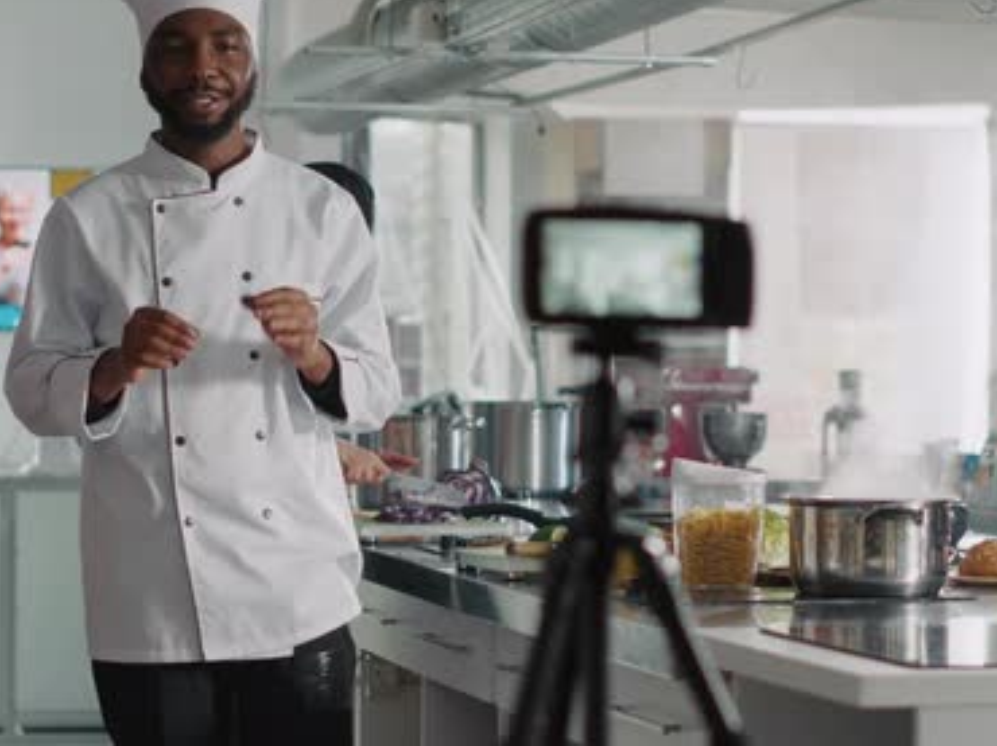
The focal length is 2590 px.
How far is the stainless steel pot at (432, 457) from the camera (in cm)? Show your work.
Endpoints: (355, 490), (475, 436)
Actual span ~ 31.1 cm
Span in the image = sqrt((475 - 355)**2 + (490 - 436)**2) = 132 px
Depth = focal length * actual span / span in the image = 2590 * 31.1 / 132 = 610.2 cm
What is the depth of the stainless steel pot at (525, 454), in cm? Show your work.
Endpoints: (473, 448), (576, 448)
Actual span ~ 26.4 cm
Span in the image = 576 - 473 = 103 px
Depth = focal length * actual span / span in the image = 2590 * 26.4 / 103 = 663.8 cm
